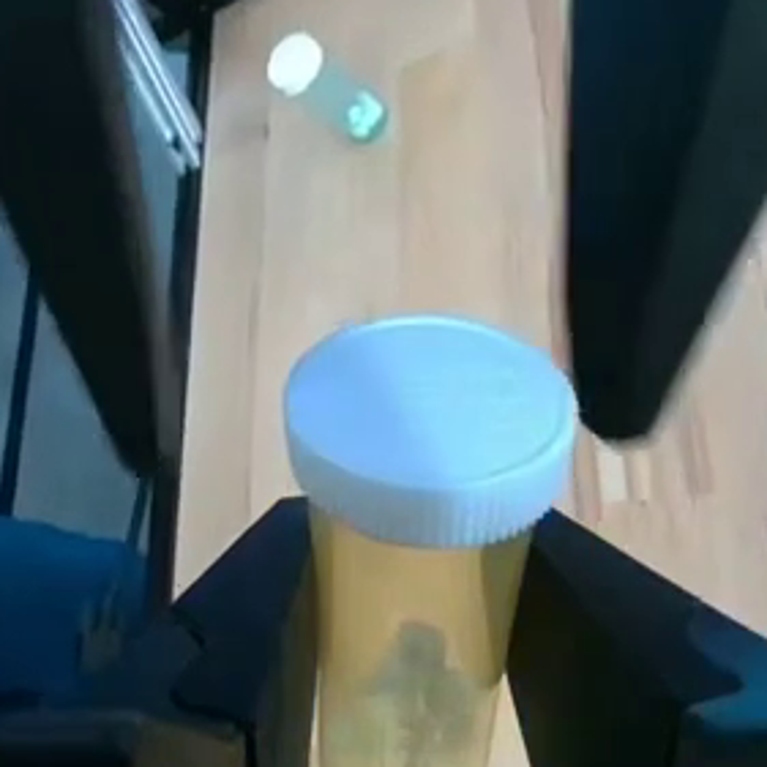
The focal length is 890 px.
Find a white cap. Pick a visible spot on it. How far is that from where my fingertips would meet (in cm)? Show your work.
Where the fingertips would meet: pixel (413, 532), depth ≈ 10.9 cm
White cap: pixel (429, 405), depth ≈ 8.3 cm
Ahead = object depth − fingertip depth = 8.3 − 10.9 = -2.6 cm
Right of the fingertips ≈ -0.1 cm
Down from the fingertips ≈ -1.6 cm
Total distance = √(ahead² + right² + down²) = √((-2.6)² + (-0.1)² + (-1.6)²) = 3.1 cm
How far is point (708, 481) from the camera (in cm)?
29.9
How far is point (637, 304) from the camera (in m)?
0.077
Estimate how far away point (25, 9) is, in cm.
6.2
